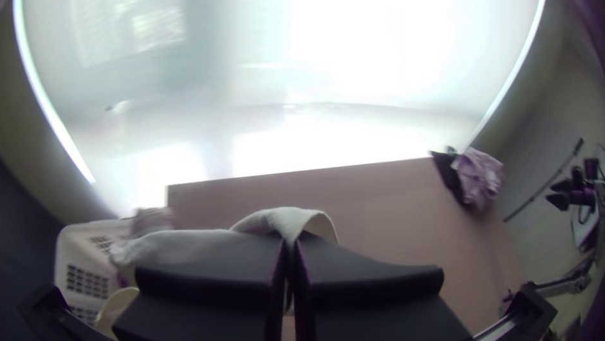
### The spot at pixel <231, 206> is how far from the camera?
Maybe 487 mm.

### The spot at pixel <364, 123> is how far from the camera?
Maybe 716 mm.

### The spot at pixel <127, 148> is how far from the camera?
Maybe 501 mm.

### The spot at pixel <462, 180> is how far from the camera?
Maybe 643 mm.

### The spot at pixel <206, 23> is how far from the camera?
Maybe 348 mm.

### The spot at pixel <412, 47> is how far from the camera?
Maybe 511 mm.

